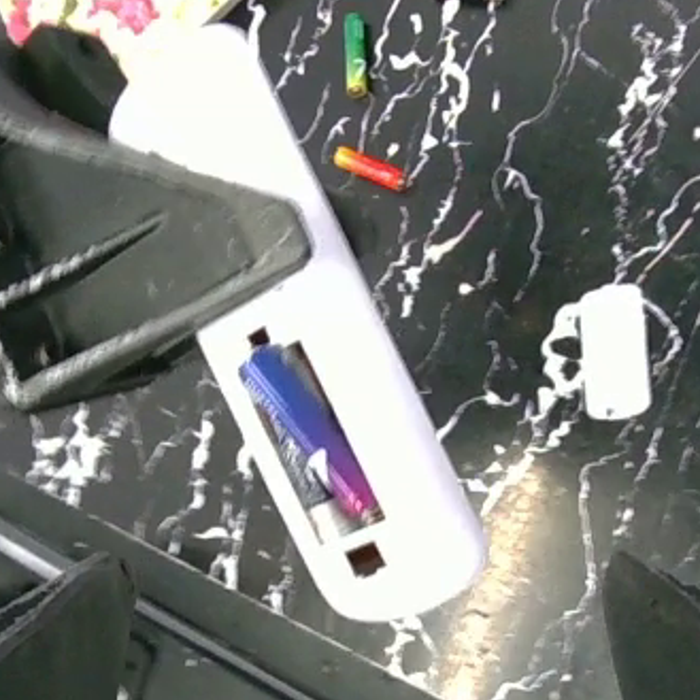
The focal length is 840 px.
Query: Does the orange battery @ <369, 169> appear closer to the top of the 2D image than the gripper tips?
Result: Yep
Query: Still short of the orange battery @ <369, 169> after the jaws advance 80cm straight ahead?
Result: Nope
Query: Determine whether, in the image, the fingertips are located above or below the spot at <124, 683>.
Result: Above
